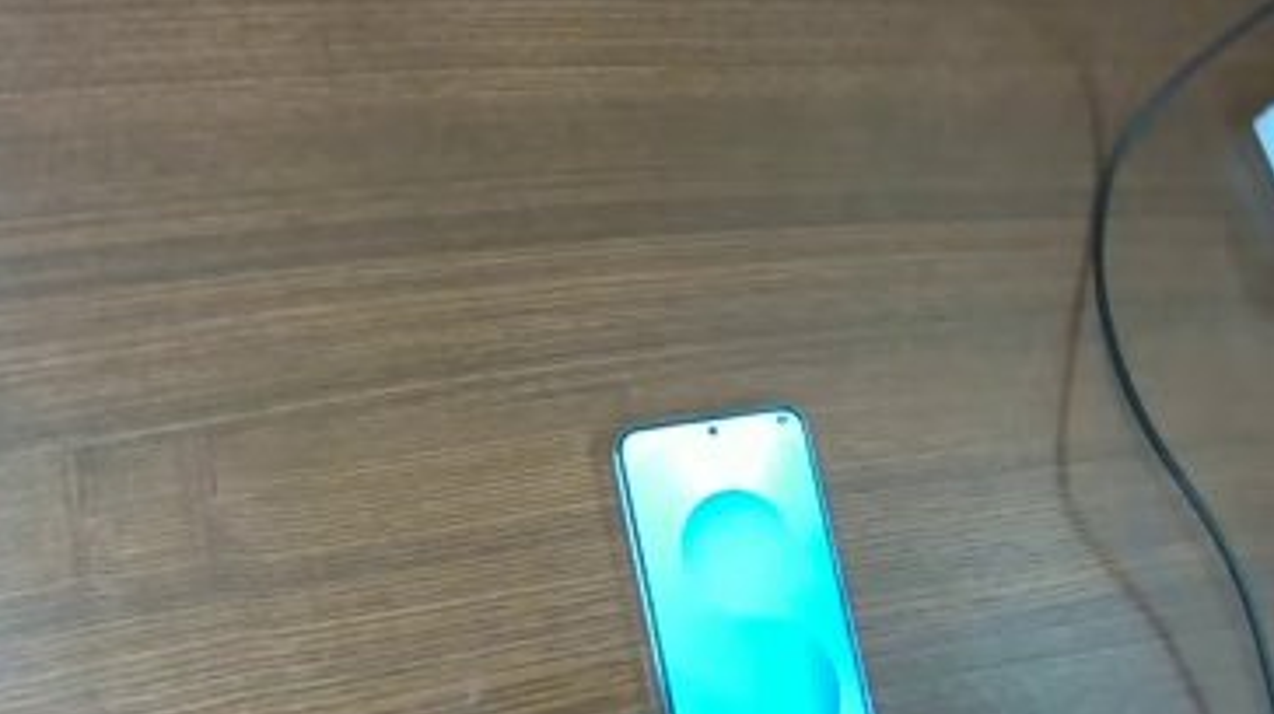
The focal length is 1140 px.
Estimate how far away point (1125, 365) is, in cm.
45.8
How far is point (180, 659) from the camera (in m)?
0.330
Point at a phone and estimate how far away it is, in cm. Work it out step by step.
Location: (754, 645)
Opposite edges: (653, 655), (848, 612)
Span in pixels = √((848 − 653)² + (655 − 612)²) = 200 px
Real span ≈ 7.0 cm
Depth = focal length × real span ÷ span in pixels = 1140 × 7.0 ÷ 200 = 39.9 cm
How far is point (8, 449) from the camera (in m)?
0.327
